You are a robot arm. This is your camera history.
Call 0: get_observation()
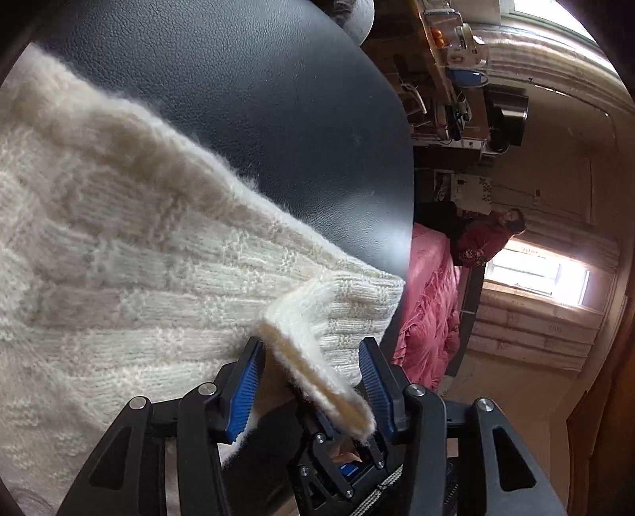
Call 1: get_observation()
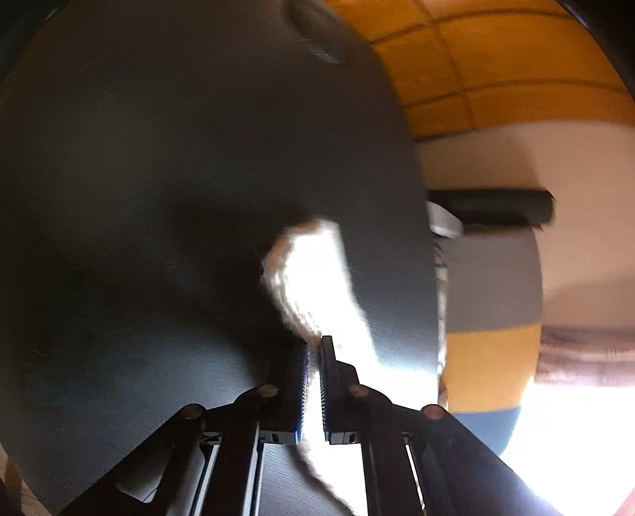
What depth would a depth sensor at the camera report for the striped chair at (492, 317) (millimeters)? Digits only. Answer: 760
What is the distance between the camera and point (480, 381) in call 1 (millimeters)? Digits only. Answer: 771
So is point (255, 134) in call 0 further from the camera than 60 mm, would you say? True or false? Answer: true
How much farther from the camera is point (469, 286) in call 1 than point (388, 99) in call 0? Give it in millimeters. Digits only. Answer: 569
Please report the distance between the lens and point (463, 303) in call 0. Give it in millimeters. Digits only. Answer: 2419
